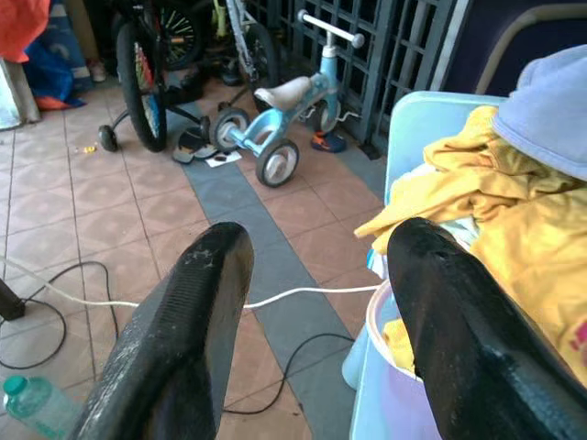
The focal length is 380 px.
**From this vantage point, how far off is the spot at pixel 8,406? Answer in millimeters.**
639

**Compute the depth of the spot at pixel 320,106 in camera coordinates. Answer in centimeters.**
142.2

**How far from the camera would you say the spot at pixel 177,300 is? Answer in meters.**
0.064

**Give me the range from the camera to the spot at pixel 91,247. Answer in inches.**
42.6

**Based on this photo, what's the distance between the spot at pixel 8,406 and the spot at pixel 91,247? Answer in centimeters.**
51.4

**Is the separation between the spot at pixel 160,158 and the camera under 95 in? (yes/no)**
Yes.

